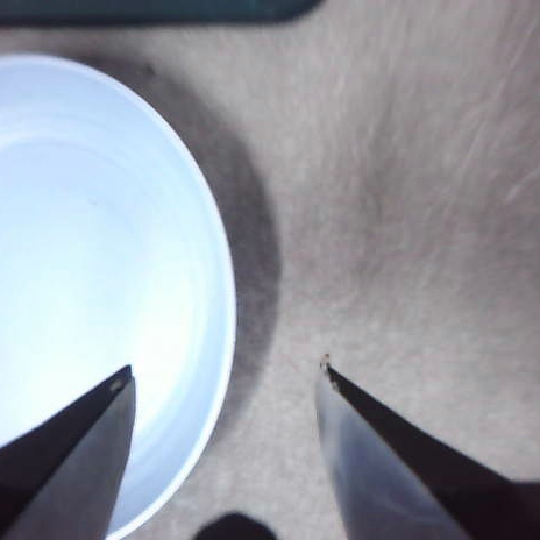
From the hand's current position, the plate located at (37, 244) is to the left.
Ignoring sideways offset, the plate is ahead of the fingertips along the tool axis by 12.0 centimetres.
